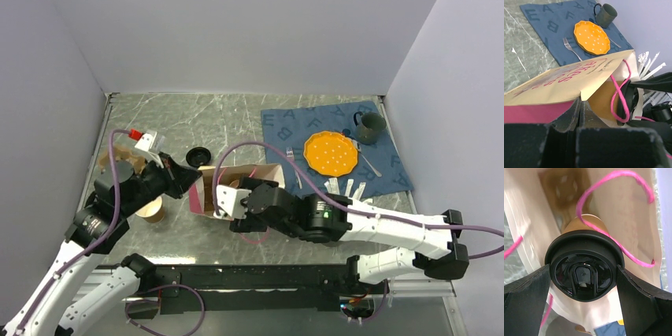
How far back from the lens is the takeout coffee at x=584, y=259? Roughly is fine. 13 cm
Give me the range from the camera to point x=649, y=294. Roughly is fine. 7 cm
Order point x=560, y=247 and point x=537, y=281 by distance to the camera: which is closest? point x=537, y=281
